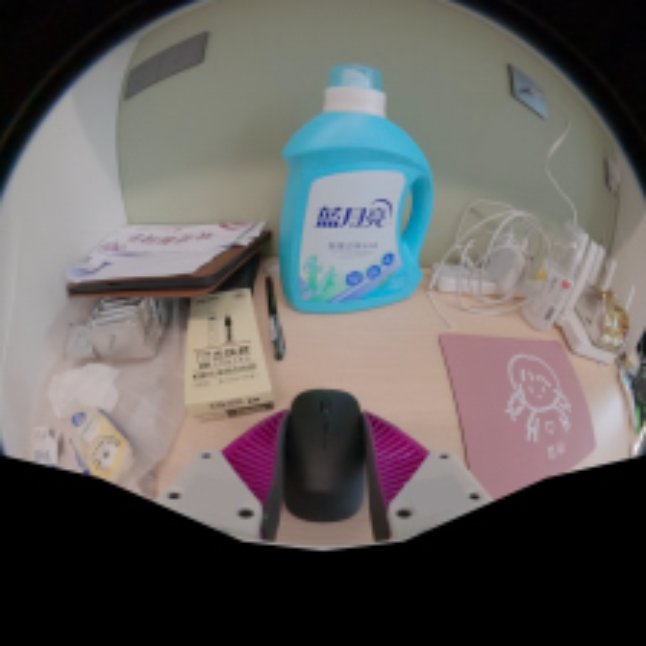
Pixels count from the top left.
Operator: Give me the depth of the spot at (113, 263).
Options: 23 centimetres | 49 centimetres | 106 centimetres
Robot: 23 centimetres
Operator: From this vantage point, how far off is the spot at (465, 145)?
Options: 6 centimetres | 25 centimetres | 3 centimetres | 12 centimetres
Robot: 25 centimetres
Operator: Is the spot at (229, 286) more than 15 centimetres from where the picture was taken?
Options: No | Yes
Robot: Yes
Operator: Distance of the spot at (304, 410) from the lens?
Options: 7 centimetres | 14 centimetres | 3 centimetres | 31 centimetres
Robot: 14 centimetres
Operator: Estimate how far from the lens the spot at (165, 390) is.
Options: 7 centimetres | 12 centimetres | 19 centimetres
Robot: 19 centimetres
